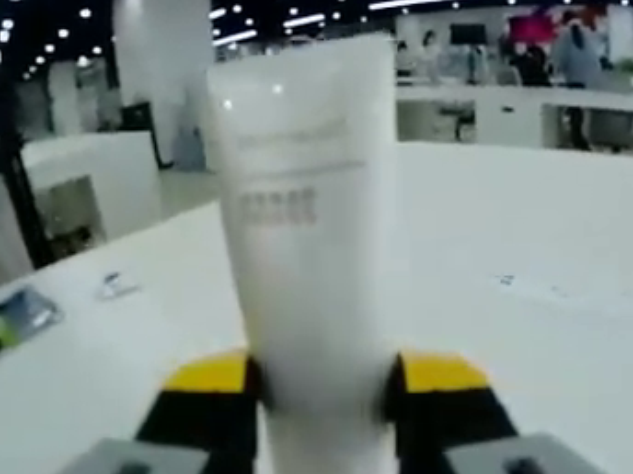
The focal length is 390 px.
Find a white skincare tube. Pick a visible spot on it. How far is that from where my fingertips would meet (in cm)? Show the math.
Where the fingertips would meet: pixel (358, 339), depth ≈ 12.8 cm
White skincare tube: pixel (300, 118), depth ≈ 8.2 cm
Forward = object depth - fingertip depth = 8.2 - 12.8 = -4.6 cm
Right of the fingertips ≈ -1.7 cm
Down from the fingertips ≈ -6.9 cm
Distance = √(forward² + right² + down²) = √((-4.6)² + (-1.7)² + (-6.9)²) = 8.5 cm
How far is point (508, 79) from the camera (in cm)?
358.5
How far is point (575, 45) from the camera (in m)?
3.136
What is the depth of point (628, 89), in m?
2.706
